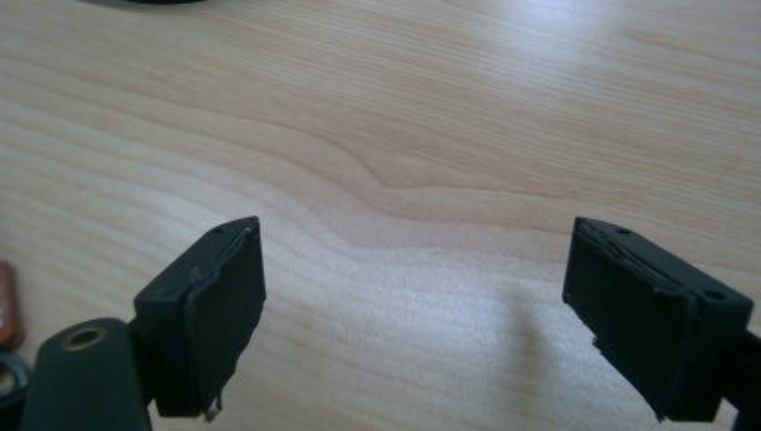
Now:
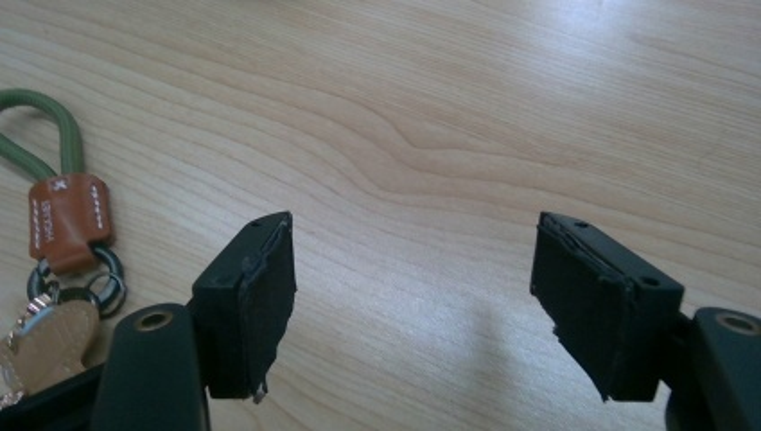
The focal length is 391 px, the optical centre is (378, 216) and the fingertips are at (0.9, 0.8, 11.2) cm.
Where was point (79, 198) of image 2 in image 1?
out of view
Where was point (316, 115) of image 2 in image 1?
[268, 155]
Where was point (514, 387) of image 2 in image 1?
out of view
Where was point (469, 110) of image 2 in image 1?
[448, 135]
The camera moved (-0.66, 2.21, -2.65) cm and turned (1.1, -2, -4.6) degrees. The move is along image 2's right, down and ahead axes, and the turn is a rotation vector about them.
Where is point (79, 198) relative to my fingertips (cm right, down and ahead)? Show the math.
In image 1: out of view, so can't triangulate
Estimated depth ≈ 14.7 cm
Right of the camera ≈ -11.4 cm
Down from the camera ≈ -0.7 cm
From the fingertips = (right, down, depth) - fingertips = (-11.4, -0.7, 14.7) - (0.9, 0.8, 11.2) = (-12.3, -1.5, 3.5) cm
Would the fingertips close on that exact spot? no
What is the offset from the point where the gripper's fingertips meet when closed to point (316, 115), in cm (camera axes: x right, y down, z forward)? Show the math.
In image 1: (268, 155)
Lens distortion: small
With the camera's turn undone = (268, 155) rotated by (-1.1, 2, 4.6) degrees = (288, 155)
Disparity in y = 155 - 115 = 40 px
Pixels from centre = 155 - 216 = -61 px
Depth = (focal length × move down - pixels from centre × move ahead) / disparity = (391 × 2.21 - (-61) × (-2.65)) / 40 = (864.11 - 161.65) / 40 = 702.46 / 40 = 17.6 cm
Right of the camera = (x - centre x) × depth / focal length = (316 - 378) × 17.6 / 391 = -2.8 cm
Down from the camera = (y - centre y) × depth / focal length = (115 - 216) × 17.6 / 391 = -4.5 cm
From the fingertips = (right, down, depth) - fingertips = (-2.8, -4.5, 17.6) - (0.9, 0.8, 11.2) = (-3.7, -5.3, 6.4) cm
Would the fingertips close on that exact spot? no
